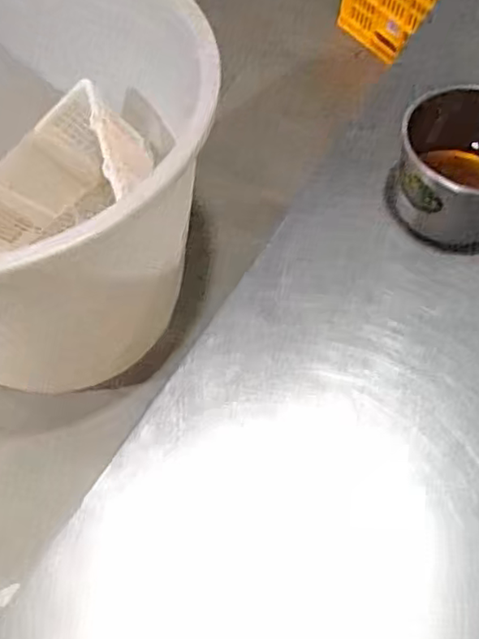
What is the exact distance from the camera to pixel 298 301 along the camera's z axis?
59.5 cm

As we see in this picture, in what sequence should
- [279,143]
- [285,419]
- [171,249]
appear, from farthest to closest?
[279,143] → [171,249] → [285,419]

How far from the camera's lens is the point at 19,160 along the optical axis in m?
1.29

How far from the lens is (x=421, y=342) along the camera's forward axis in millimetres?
568

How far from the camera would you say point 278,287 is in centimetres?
60.5

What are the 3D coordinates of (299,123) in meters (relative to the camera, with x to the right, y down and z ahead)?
(0.166, -0.544, 1.822)

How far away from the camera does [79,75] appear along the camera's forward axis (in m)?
1.23

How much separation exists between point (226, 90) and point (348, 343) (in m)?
1.71

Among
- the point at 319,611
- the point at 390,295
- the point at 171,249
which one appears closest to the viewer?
the point at 319,611

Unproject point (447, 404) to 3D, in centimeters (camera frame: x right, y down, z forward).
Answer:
(17.3, 7.1, 53.5)

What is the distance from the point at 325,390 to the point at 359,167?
0.26 m

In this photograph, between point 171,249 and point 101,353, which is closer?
point 171,249

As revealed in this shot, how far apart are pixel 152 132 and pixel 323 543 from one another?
969mm

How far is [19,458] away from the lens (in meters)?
1.24

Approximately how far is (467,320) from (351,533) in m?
0.22

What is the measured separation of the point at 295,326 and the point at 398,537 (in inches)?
7.79

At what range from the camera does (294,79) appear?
195.5 centimetres

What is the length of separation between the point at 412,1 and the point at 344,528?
1.70 m

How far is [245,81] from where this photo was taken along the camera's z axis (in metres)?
2.02

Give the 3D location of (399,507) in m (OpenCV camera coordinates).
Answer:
(0.127, 0.149, 0.506)

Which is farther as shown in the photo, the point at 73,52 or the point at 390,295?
the point at 73,52

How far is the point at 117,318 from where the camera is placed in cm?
111.1

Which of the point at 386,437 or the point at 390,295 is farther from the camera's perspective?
the point at 390,295
